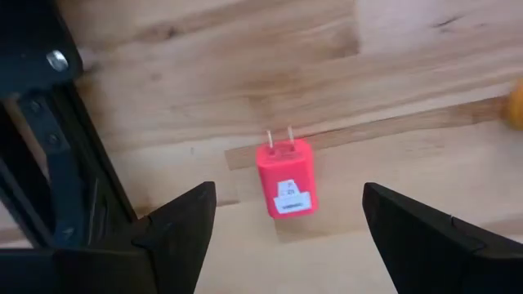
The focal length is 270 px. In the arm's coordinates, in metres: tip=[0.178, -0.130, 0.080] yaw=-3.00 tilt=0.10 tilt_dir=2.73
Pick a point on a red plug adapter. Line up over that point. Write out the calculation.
Red plug adapter: at (285, 177)
Where the gripper would land: (268, 133)
Offset right in the image ≈ 0.006 m
Offset up in the image ≈ -0.015 m
Image right, in the arm's axes = (cos(yaw), sin(yaw)) = (cos(-3.00), sin(-3.00)) = (-0.990, -0.141)
Image up, in the arm's axes = (-sin(yaw), cos(yaw)) = (0.141, -0.990)
Move = offset right * image right + offset up * image up = 0.006 * (-0.990, -0.141) + (-0.015) * (0.141, -0.990) = (-0.008, 0.014) m
Goal = tip + move = (0.178, -0.130) + (-0.008, 0.014) = (0.170, -0.116) m
Length of the move = sqrt((-0.008)^2 + 0.014^2) = 0.016 m
Lined up to begin with (within 0.02 m)? 0.016 < 0.02, so yes
